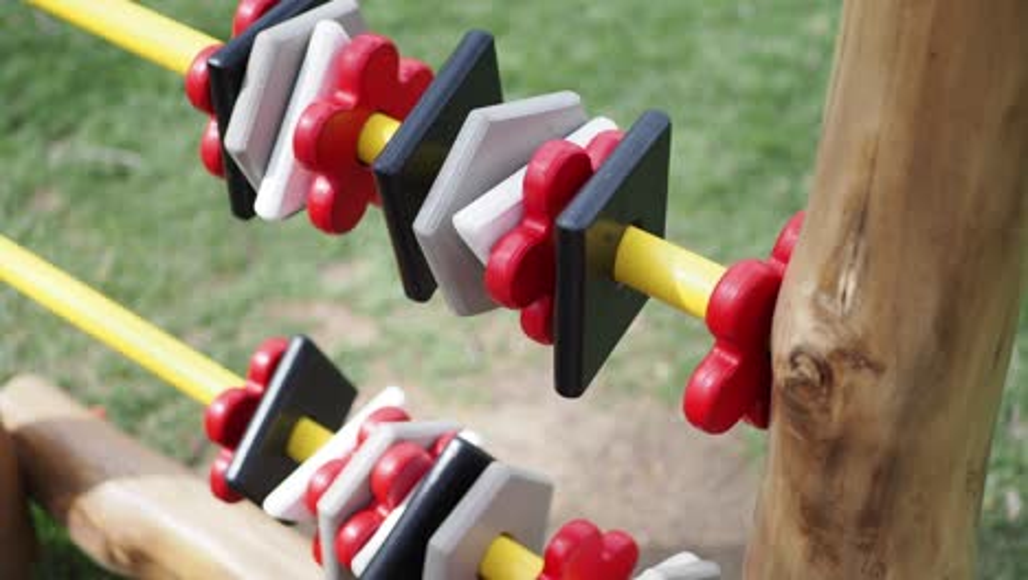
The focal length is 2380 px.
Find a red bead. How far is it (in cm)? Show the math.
Location: (741, 341)
Endpoints: (712, 431), (796, 214)
Size in pixels = √((796 - 712)² + (431 - 214)²) = 233 px
Real size ≈ 11.0 cm
Depth = focal length · real size / size in pixels = 2380 · 11.0 / 233 = 112.4 cm
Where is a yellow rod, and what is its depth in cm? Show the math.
Location: (666, 271)
Endpoints: (618, 247), (710, 293)
Size in pixels = √((710 - 618)² + (293 - 247)²) = 103 px
Real size ≈ 5.0 cm
Depth = focal length · real size / size in pixels = 2380 · 5.0 / 103 = 115.5 cm
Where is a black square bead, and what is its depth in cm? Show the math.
Location: (598, 251)
Endpoints: (561, 394), (649, 113)
Size in pixels = √((649 - 561)² + (394 - 113)²) = 294 px
Real size ≈ 14.4 cm
Depth = focal length · real size / size in pixels = 2380 · 14.4 / 294 = 116.6 cm
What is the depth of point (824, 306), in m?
1.06
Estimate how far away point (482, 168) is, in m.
1.21
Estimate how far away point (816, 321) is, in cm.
106.7
